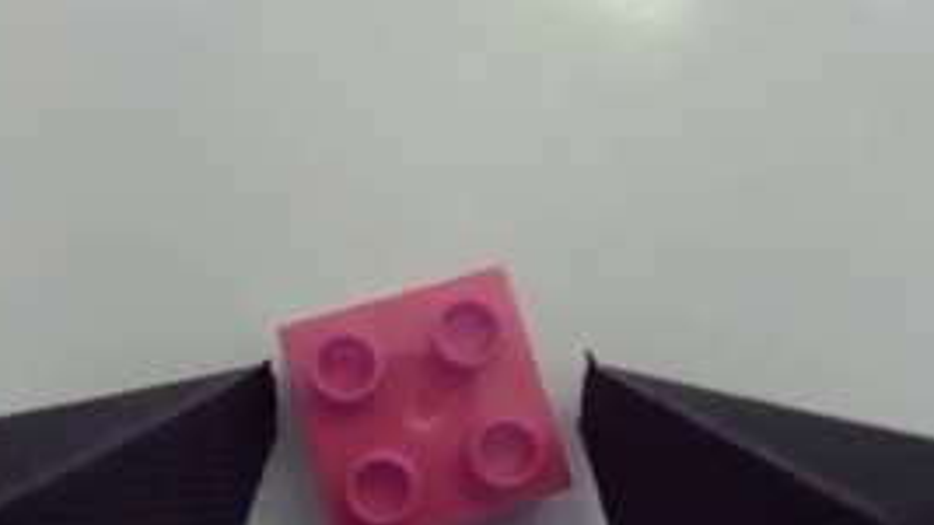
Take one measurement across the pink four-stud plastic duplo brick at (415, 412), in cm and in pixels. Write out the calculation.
Physical span ≈ 3.1 cm
Opposite edges: (309, 444), (537, 377)
Apparent span = √((537 − 309)² + (444 − 377)²) = 238 px
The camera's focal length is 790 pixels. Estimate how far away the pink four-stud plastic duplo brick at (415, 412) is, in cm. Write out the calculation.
Distance from the camera = focal length × physical span ÷ apparent span = 790 × 3.1 ÷ 238 = 10.3 cm
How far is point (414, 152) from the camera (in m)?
0.130
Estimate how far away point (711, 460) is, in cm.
6.7
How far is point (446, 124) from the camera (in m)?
0.132
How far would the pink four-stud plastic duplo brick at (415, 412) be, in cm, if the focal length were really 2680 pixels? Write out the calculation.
Distance from the camera = focal length × physical span ÷ apparent span = 2680 × 3.1 ÷ 238 = 34.9 cm
